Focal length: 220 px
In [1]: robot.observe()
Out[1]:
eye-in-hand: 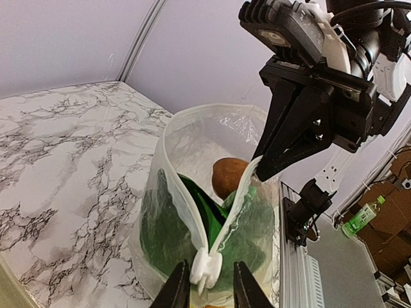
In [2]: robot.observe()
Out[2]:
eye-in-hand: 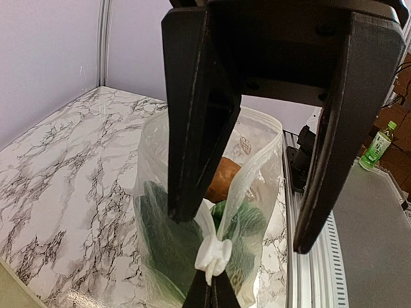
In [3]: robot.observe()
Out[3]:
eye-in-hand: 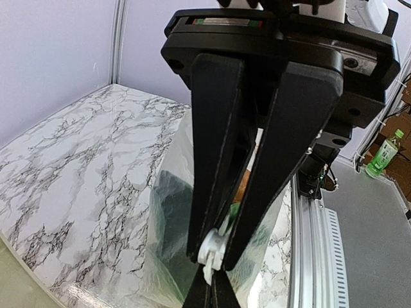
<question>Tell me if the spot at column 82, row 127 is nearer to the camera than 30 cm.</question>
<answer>no</answer>
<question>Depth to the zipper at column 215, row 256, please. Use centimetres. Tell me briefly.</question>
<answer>I'd say 7.7 cm.</answer>
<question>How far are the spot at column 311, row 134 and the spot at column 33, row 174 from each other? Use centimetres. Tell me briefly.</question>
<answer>Close to 50.1 cm.</answer>
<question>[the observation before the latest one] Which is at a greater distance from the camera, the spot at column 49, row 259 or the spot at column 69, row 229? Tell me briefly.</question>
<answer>The spot at column 69, row 229, by depth.</answer>
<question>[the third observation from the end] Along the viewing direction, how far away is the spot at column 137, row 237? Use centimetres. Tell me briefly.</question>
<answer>Looks like 29.3 cm.</answer>
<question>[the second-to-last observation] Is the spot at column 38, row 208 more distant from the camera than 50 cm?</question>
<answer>no</answer>
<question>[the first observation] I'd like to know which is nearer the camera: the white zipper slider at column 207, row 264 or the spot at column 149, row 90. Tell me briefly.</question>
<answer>The white zipper slider at column 207, row 264, it seems.</answer>
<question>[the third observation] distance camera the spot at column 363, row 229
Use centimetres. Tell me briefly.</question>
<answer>44.8 cm or so.</answer>
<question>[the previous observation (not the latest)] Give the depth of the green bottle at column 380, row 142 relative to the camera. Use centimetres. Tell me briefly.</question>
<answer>About 61.2 cm.</answer>
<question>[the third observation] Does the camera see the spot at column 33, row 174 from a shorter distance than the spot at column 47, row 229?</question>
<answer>no</answer>
